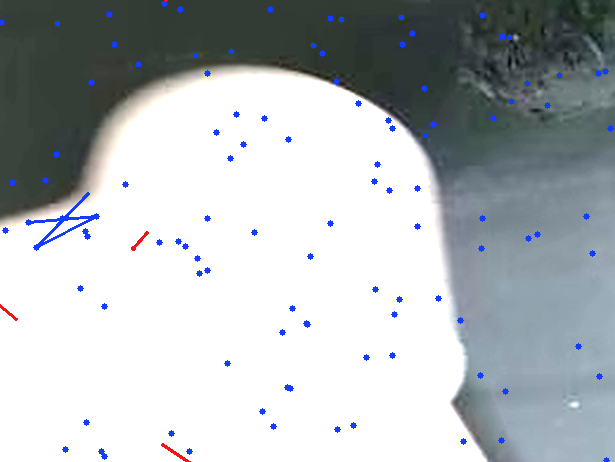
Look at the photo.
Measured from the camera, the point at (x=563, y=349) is 20.5 cm away.
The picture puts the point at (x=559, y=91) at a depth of 8.8 cm.
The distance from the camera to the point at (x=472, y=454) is 24.0 cm.
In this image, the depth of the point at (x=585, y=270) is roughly 18.3 cm.
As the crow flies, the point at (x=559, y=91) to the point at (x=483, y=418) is 15.6 cm.
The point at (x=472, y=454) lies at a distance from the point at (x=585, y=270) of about 7.5 cm.
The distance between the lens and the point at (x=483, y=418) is 23.2 cm.
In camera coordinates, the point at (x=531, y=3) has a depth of 8.4 cm.
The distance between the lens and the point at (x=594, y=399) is 22.2 cm.
